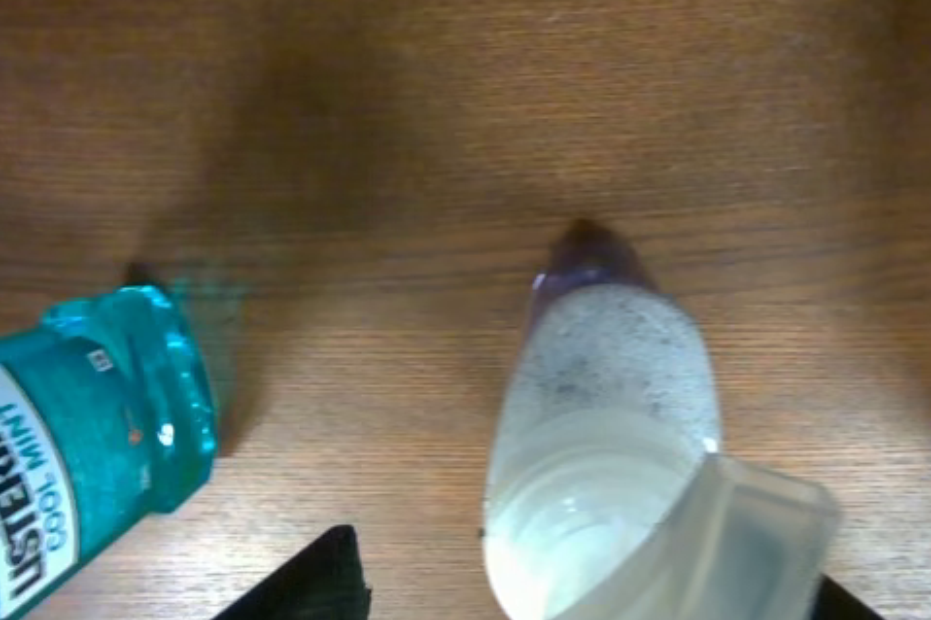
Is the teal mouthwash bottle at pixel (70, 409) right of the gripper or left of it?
left
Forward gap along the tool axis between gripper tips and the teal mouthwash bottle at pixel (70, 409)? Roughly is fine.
0.07m
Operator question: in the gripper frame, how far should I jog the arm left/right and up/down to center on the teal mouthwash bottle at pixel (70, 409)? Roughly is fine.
left by 0.13m; down by 0.02m
